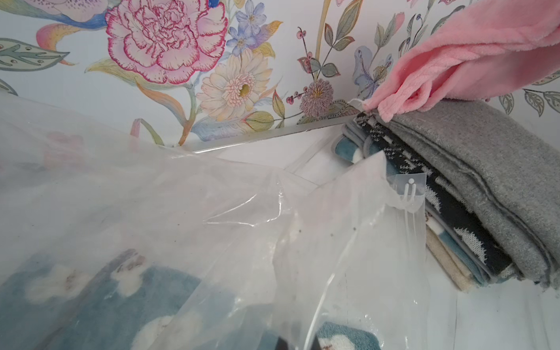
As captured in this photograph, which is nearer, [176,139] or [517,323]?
[517,323]

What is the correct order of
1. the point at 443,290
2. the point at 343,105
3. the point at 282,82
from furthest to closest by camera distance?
the point at 343,105
the point at 282,82
the point at 443,290

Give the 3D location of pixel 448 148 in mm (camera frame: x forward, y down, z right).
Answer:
(331, -32, 220)

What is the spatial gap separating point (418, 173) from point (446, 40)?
168mm

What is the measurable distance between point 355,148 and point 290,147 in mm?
122

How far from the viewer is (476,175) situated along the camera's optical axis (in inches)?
12.25

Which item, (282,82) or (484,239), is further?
(282,82)

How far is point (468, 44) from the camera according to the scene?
0.28 meters

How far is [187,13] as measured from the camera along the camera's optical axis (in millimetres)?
380

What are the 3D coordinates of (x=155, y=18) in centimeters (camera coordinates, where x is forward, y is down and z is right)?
(36.7, -18.8, -15.8)

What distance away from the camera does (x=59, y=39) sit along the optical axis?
33.6 centimetres

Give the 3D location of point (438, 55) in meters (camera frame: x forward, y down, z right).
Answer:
(0.303, -0.130, 0.186)

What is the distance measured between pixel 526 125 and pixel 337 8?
576 mm

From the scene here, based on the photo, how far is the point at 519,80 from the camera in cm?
32.4

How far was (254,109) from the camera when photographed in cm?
52.5

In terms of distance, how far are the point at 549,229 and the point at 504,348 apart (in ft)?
0.51

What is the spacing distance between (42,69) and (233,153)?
253mm

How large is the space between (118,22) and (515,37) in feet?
1.44

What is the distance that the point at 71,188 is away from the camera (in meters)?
0.37

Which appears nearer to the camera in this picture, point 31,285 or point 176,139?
point 31,285

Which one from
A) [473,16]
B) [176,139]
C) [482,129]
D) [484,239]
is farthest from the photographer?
[176,139]

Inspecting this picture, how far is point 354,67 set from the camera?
59.1cm

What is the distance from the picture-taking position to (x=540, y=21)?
0.745 feet
